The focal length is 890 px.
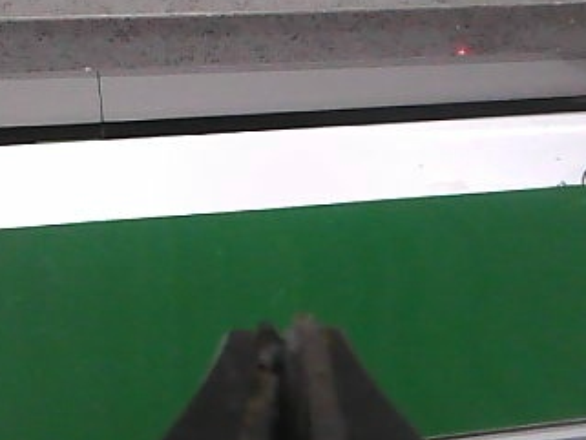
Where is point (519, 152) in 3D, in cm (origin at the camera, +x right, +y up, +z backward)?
(16.0, 4.8, -63.4)

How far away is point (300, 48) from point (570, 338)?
28.8 cm

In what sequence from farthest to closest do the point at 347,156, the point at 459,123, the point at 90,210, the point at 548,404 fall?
the point at 459,123 → the point at 347,156 → the point at 90,210 → the point at 548,404

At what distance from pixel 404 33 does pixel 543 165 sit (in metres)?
0.133

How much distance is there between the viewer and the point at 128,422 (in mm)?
356

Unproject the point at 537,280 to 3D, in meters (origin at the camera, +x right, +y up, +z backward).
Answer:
(0.116, -0.028, -0.429)

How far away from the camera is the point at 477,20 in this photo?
61.0cm

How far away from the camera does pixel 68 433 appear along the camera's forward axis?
350 mm

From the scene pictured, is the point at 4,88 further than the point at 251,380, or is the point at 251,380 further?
the point at 4,88

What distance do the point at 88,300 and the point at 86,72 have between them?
0.764ft

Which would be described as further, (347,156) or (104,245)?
(347,156)

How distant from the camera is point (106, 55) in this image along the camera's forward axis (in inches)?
22.89

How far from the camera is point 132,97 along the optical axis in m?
0.616

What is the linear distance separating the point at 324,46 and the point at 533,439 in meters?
0.325

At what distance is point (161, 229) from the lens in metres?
0.445

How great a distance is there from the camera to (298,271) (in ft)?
1.402

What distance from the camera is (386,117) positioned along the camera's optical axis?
664mm

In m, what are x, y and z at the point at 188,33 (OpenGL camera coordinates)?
(-0.068, 0.122, -0.581)

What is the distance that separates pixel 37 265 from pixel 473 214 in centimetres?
21.9

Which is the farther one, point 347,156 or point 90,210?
point 347,156

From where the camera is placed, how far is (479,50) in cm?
62.7

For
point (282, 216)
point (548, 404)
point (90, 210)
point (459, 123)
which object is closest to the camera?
point (548, 404)

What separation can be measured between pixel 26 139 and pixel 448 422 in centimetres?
38.3
